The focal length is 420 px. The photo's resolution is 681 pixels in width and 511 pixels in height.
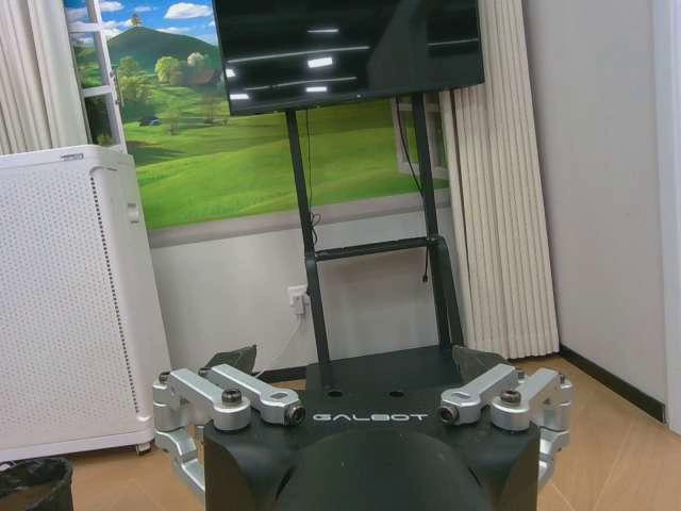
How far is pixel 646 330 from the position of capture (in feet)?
4.155

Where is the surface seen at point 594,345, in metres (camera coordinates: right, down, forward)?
(0.962, 0.326, 1.539)

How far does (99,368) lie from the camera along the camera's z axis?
4.506ft

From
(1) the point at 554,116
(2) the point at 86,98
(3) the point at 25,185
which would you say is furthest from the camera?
(2) the point at 86,98

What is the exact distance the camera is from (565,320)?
1710 mm

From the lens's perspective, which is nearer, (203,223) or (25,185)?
(25,185)

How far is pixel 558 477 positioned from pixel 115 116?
6.666ft

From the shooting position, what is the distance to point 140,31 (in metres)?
1.737

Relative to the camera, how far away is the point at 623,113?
1.229 m

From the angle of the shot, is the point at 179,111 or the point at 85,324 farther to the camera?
the point at 179,111

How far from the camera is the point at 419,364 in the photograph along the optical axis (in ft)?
5.559

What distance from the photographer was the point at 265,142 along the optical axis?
1.796 m

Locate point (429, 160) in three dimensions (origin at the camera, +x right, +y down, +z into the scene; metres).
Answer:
(0.379, -0.397, 1.690)

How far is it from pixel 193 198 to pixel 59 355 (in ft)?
2.614

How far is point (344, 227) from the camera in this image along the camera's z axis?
1.846m

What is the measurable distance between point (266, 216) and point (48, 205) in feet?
2.640

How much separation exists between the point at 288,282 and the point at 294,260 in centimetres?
10.4

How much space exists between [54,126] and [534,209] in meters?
1.948

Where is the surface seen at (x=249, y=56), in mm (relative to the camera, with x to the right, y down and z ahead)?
(-313, -728, 1499)

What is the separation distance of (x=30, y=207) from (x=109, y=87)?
2.387 ft

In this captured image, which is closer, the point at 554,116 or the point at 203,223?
the point at 554,116

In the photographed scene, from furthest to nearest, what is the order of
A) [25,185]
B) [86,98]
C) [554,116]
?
[86,98]
[554,116]
[25,185]

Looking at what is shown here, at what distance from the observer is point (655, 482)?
1020mm
